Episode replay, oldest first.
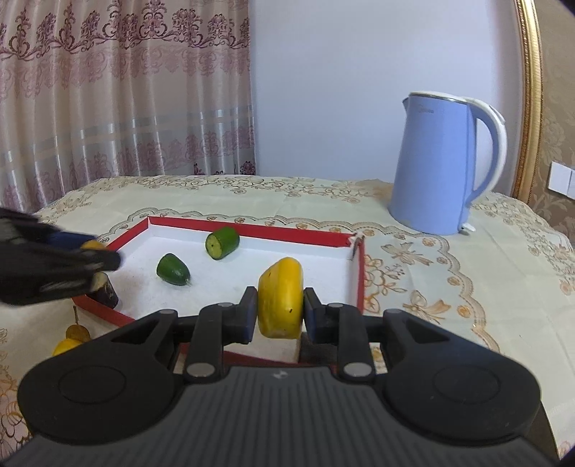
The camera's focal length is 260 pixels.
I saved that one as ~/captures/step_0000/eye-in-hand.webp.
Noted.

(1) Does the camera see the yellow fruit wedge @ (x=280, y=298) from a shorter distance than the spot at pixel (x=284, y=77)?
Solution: Yes
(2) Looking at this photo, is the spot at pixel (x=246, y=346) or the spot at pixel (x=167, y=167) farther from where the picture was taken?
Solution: The spot at pixel (x=167, y=167)
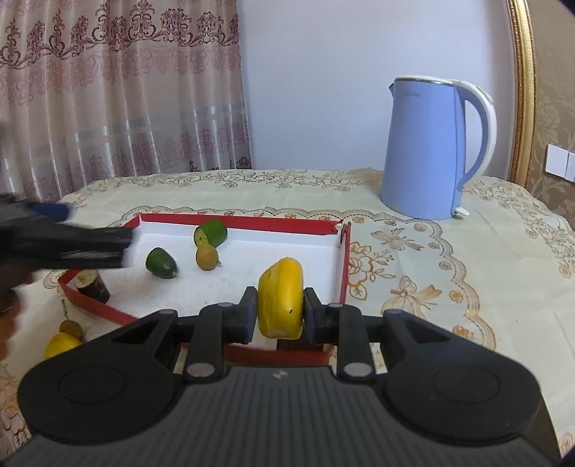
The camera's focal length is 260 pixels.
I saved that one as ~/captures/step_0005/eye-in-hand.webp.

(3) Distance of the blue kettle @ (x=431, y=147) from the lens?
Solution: 13.9 inches
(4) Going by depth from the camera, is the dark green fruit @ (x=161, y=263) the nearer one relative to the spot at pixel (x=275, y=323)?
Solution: No
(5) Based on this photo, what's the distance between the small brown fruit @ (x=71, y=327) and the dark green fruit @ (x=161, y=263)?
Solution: 5.1 inches
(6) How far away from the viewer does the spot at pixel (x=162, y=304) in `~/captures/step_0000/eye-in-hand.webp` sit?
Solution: 10.4 inches
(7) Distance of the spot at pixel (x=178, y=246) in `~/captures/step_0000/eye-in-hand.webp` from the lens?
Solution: 14.5 inches
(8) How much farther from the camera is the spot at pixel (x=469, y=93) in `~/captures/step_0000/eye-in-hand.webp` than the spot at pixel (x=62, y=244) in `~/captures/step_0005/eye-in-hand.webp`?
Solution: 26.0 inches
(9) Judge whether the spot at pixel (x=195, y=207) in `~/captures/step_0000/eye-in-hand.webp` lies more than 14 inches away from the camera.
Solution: Yes
